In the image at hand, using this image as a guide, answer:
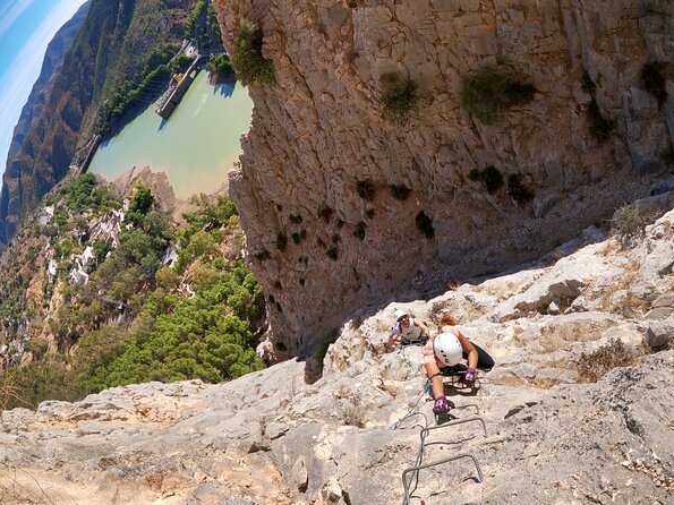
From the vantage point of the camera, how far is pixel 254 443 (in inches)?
387

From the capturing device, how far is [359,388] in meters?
10.8

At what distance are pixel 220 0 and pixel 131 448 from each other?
1763cm

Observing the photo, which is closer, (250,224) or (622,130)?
(622,130)

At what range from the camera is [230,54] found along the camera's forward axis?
2185cm

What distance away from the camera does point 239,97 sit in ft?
226

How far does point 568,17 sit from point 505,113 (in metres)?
3.22

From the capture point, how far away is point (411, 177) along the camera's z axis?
70.1ft

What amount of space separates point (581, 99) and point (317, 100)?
976 cm

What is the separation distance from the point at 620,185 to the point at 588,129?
2.05 m

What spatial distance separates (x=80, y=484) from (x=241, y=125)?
198 feet

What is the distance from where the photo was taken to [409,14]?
16935 millimetres

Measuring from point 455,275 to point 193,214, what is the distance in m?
51.8

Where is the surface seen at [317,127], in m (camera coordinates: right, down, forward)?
(-0.82, -5.29, 22.31)

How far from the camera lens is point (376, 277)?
2294 centimetres

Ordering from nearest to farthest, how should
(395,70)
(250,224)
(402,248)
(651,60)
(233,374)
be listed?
(651,60) → (395,70) → (402,248) → (250,224) → (233,374)

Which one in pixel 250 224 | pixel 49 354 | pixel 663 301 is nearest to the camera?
pixel 663 301

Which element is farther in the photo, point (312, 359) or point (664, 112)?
point (312, 359)

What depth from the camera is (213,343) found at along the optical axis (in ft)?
117

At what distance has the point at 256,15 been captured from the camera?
68.1 ft

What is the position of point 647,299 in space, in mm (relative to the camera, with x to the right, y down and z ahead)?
(5558, 843, 9628)

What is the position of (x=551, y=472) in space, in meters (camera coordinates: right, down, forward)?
(2.28, 2.35, 5.71)

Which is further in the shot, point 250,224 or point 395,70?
point 250,224
